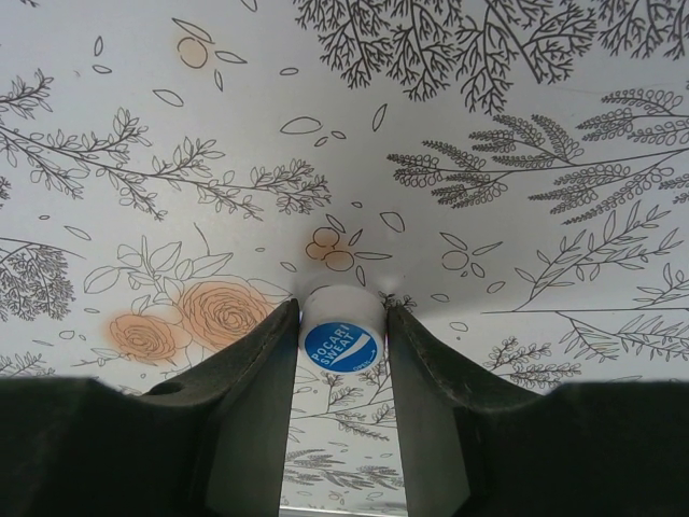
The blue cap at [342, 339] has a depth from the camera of 13.8 cm.
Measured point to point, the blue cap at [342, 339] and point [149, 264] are 7.3 cm apart.
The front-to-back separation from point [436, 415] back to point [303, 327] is 7.3 cm.
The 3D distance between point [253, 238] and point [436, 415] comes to 8.8 cm.
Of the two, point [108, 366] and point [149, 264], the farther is point [108, 366].
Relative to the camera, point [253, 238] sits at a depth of 13.7 cm.
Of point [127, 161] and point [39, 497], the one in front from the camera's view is point [39, 497].
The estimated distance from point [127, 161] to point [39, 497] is 11.4 cm.
